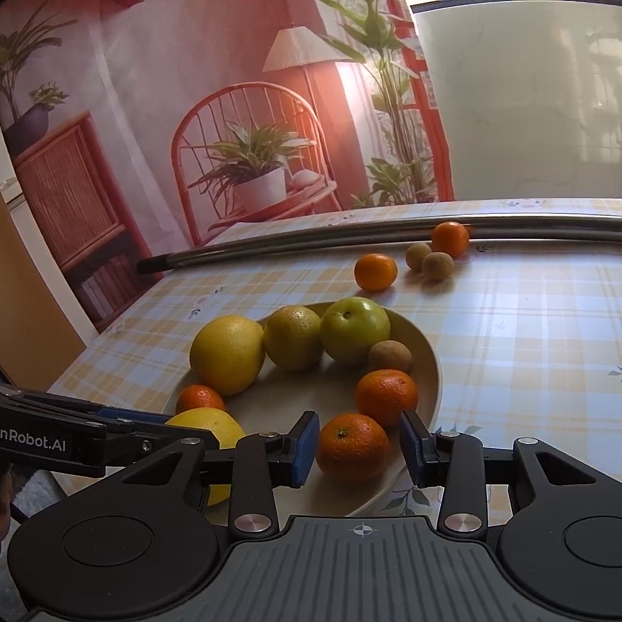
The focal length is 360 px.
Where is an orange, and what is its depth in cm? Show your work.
Pixel: (384, 394)
Endpoints: (361, 379), (412, 410)
Size in the image = √((412 - 361)² + (410 - 379)²) = 60 px
True size ≈ 3.3 cm
Depth = focal length · true size / size in the image = 360 · 3.3 / 60 = 19.8 cm
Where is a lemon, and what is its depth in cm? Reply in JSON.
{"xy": [227, 355], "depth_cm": 23.3}
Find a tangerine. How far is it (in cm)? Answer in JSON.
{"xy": [450, 238], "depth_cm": 33.3}
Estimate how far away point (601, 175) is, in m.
1.07
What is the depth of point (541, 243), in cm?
32.6
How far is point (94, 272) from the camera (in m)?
0.63
